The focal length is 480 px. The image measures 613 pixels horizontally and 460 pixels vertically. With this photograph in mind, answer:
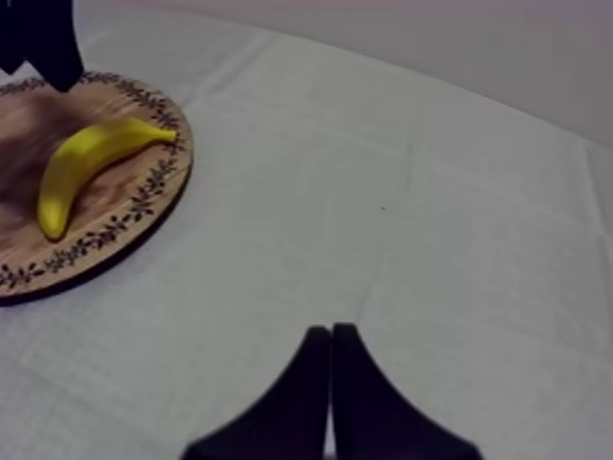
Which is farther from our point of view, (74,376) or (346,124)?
(346,124)

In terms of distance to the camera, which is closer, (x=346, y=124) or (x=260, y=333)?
(x=260, y=333)

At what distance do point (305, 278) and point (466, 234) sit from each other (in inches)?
6.09

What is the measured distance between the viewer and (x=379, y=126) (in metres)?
0.487

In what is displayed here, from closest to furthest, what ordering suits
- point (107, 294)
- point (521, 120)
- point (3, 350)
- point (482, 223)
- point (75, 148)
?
point (3, 350) → point (107, 294) → point (75, 148) → point (482, 223) → point (521, 120)

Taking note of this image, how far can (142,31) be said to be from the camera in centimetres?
56.1

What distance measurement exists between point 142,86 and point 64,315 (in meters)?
0.276

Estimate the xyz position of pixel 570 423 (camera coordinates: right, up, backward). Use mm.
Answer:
(184, -138, -278)

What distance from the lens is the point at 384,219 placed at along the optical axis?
392mm

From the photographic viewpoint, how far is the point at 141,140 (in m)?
0.380

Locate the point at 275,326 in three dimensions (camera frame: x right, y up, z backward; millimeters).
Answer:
(-20, -62, -303)

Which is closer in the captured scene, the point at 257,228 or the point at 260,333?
the point at 260,333

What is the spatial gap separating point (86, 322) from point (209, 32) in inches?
17.18

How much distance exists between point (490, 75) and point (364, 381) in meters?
0.584

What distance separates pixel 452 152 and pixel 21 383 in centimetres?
44.1

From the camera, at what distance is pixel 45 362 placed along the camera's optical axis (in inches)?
9.93

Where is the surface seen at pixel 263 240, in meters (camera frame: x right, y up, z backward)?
(-0.032, -0.008, -0.354)

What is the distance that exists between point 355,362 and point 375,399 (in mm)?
14

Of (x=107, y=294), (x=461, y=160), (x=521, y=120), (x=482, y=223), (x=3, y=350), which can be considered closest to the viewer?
(x=3, y=350)

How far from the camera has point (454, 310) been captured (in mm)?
337

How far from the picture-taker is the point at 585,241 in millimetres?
414

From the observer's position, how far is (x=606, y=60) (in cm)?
50.7

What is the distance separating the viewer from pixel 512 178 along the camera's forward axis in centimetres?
46.7
